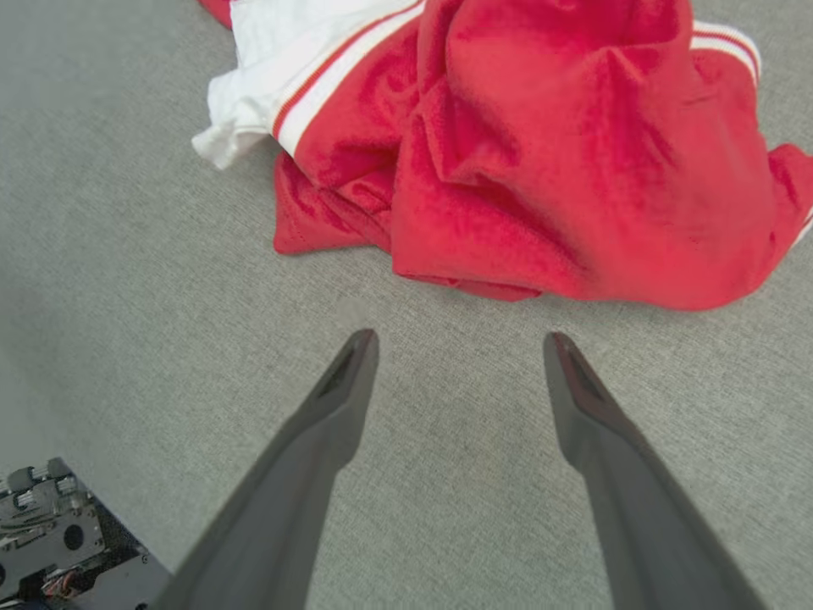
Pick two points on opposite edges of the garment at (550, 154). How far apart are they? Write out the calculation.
Physical span ≈ 24.7 cm
Edge pixels: (201, 154), (805, 154)
Span in pixels = 805 - 201 = 604 px
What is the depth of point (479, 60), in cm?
11.8
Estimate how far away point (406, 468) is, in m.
0.178
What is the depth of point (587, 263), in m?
0.130
